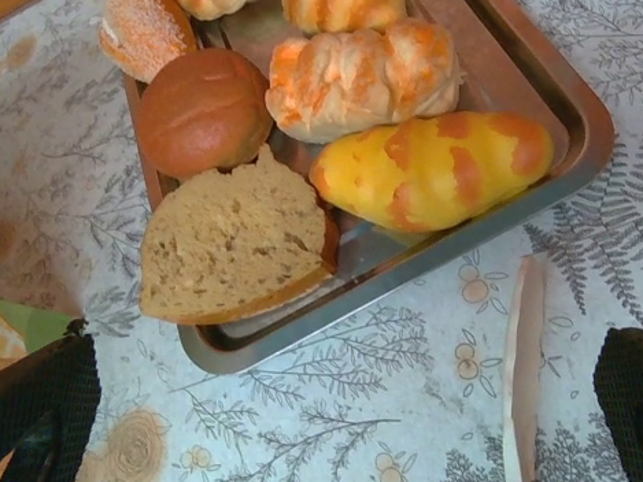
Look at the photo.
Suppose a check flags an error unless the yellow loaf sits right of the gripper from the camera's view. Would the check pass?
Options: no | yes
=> yes
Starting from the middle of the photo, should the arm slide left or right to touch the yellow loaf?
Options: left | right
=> right
